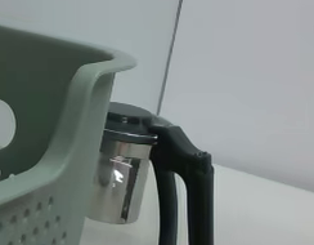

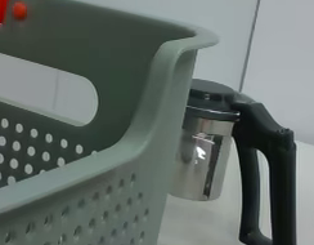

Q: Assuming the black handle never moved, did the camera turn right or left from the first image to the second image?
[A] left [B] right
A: A
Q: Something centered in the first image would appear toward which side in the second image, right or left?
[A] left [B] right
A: B
